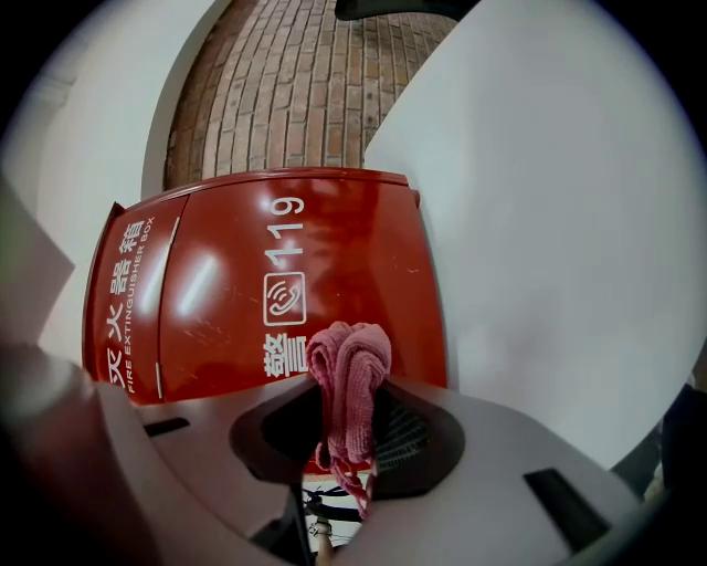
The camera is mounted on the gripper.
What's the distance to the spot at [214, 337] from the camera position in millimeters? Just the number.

121

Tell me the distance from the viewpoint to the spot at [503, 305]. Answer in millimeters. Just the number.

111

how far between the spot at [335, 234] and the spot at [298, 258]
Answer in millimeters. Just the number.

42

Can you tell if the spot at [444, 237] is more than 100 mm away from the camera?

yes

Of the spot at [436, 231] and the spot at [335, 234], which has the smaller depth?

spot at [335, 234]

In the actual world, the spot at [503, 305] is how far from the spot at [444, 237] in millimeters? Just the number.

100

